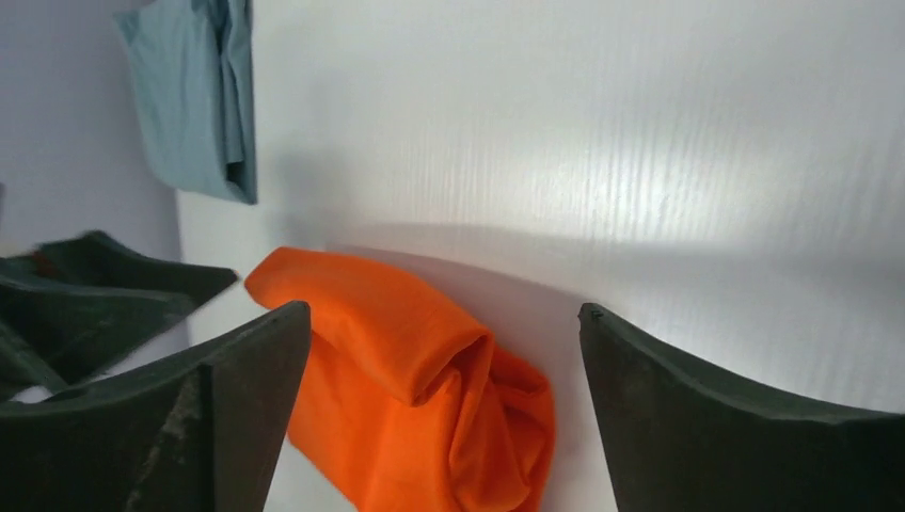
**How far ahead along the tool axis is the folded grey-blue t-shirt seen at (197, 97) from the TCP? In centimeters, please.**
The folded grey-blue t-shirt seen at (197, 97): 33.0cm.

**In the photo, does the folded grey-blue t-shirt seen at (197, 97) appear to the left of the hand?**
Yes

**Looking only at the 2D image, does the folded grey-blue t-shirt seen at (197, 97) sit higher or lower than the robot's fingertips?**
The folded grey-blue t-shirt seen at (197, 97) is higher in the 2D image.

